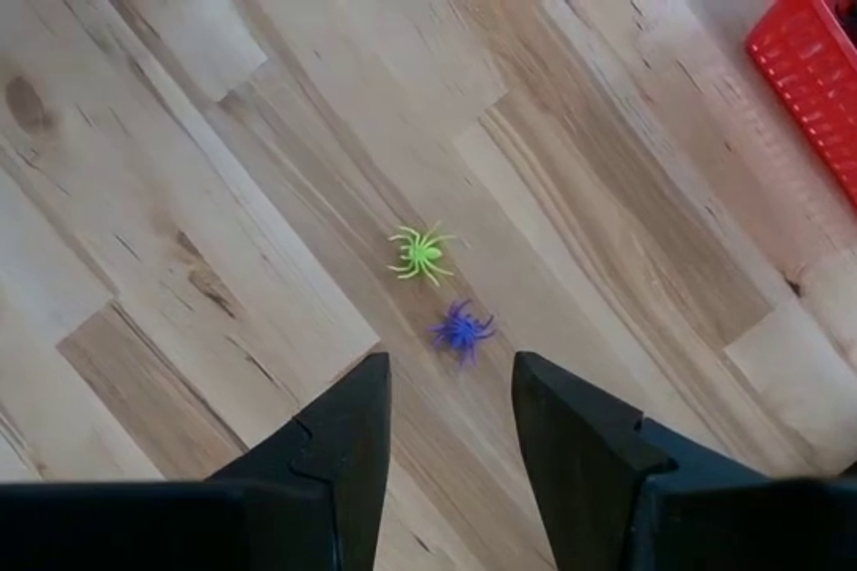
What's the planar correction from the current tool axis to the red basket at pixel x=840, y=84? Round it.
right 7 in, up 2 in
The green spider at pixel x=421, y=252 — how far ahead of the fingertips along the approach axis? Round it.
6 in
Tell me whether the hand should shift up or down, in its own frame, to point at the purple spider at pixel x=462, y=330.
down
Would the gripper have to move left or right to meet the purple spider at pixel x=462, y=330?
right
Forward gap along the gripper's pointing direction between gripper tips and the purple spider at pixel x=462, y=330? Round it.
5 in
